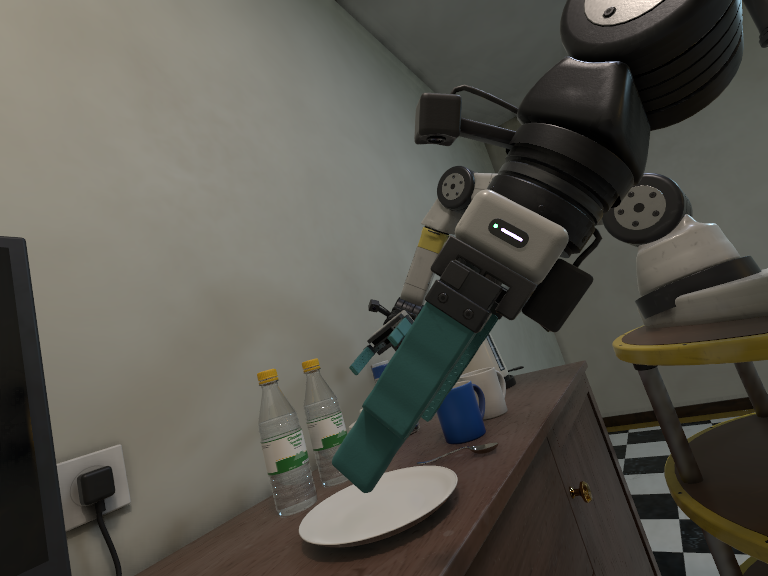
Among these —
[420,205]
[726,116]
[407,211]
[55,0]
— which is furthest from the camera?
[726,116]

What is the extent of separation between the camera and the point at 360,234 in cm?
129.5

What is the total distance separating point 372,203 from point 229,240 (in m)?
0.683

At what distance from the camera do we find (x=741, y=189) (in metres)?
2.519

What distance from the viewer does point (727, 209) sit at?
2558 millimetres

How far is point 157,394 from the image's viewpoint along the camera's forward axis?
2.082 ft

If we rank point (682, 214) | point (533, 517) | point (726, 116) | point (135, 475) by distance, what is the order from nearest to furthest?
point (533, 517) < point (135, 475) < point (682, 214) < point (726, 116)

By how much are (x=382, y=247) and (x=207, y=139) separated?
66.1 centimetres

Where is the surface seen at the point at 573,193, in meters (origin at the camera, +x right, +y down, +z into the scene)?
(0.095, -0.047, 0.194)

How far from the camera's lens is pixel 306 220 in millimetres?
1092

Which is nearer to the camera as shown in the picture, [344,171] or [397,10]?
[344,171]

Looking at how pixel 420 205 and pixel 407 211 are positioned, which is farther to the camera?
pixel 420 205

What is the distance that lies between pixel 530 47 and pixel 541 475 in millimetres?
2728

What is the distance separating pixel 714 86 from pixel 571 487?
70.1 cm

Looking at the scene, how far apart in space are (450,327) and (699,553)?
1.891 meters

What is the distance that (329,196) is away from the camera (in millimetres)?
1223

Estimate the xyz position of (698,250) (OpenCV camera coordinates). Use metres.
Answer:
(0.480, -0.057, 0.592)

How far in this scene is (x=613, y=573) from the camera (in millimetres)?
766

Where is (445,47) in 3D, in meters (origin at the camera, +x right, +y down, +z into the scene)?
(0.361, -1.413, 2.280)

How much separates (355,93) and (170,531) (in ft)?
5.232

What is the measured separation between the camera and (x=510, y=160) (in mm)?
219

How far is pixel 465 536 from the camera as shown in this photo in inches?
14.61

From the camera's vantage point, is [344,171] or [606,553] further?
[344,171]
